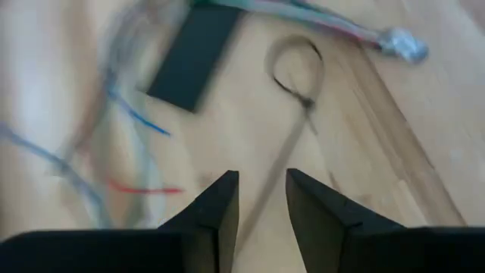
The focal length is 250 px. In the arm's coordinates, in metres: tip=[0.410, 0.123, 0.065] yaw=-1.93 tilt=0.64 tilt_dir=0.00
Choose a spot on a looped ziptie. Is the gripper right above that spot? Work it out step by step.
Looped ziptie: at (295, 68)
Going straight down, the gripper lands at: (282, 187)
Gap right in the image ≈ 0.013 m
Gap up in the image ≈ 0.088 m
Image right, in the arm's axes = (cos(yaw), sin(yaw)) = (cos(-1.93), sin(-1.93)) = (-0.352, -0.936)
Image up, in the arm's axes = (-sin(yaw), cos(yaw)) = (0.936, -0.352)
Move = gap right · image right + gap up · image up = 0.013 · (-0.352, -0.936) + 0.088 · (0.936, -0.352) = (0.078, -0.043) m
New position = tip + move = (0.410, 0.123) + (0.078, -0.043) = (0.488, 0.080) m
Distance to move = √(0.078² + (-0.043)²) = 0.089 m
Lined up (within 0.02 m)? 0.089 ≥ 0.02, so no
